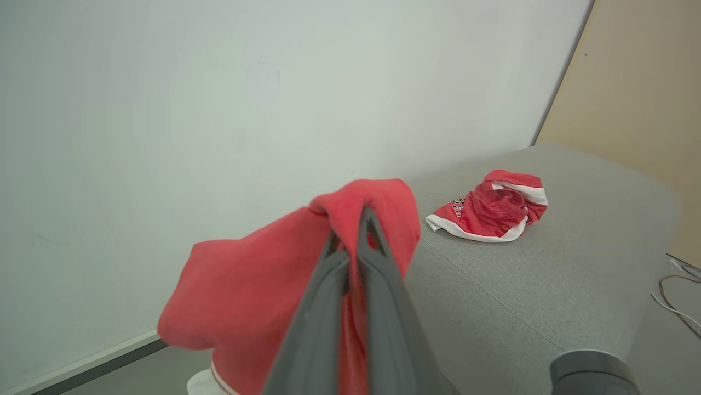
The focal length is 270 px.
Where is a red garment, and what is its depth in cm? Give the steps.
Location: (488, 217)
Endpoints: (458, 236), (540, 179)
Span in the image = √((540 - 458)² + (236 - 179)²) = 100 px
Physical span ≈ 21.4 cm
Depth = focal length · physical span / span in the image = 270 · 21.4 / 100 = 57.8 cm
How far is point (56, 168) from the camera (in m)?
0.376
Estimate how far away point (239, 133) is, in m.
0.520
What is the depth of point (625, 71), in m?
0.978
